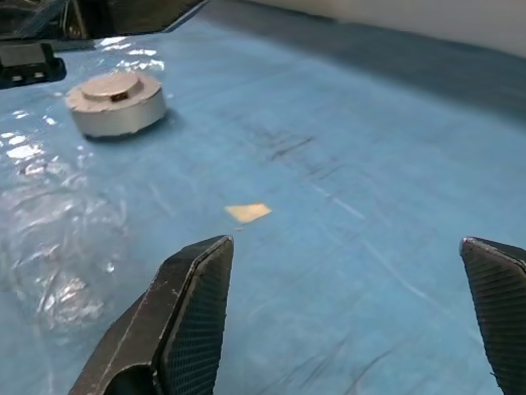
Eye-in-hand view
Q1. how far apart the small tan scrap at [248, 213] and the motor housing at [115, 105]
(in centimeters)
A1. 19.6 cm

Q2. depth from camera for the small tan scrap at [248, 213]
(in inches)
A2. 12.0 in

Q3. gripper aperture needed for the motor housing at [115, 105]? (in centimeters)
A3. 8.9 cm

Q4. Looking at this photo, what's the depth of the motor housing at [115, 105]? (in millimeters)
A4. 388 mm

